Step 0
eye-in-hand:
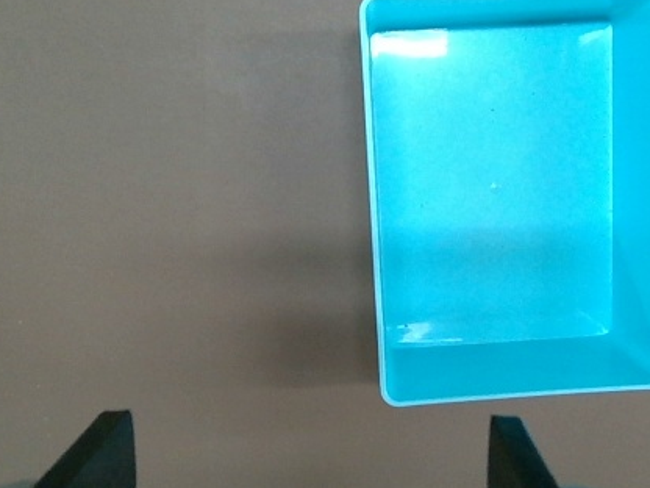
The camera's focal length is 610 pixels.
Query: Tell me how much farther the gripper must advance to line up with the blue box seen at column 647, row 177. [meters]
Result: Around 0.357m to go.
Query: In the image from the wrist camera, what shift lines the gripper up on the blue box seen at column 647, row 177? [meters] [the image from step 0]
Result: The offset is 0.263m to the right and 0.047m up.
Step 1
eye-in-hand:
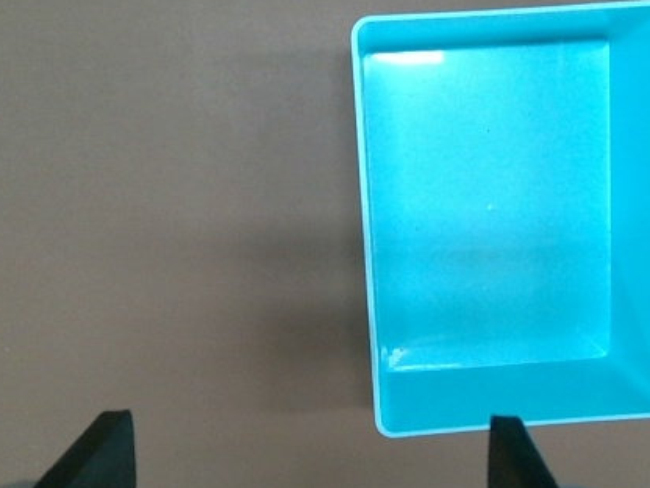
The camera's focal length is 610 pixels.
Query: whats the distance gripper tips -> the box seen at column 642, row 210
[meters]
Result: The gap is 0.432m.
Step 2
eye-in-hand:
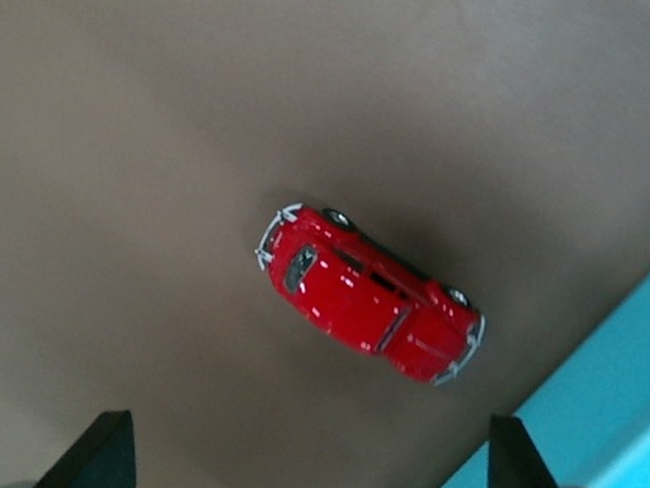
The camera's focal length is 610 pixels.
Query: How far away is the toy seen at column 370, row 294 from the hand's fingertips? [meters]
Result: I'd put it at 0.100m.
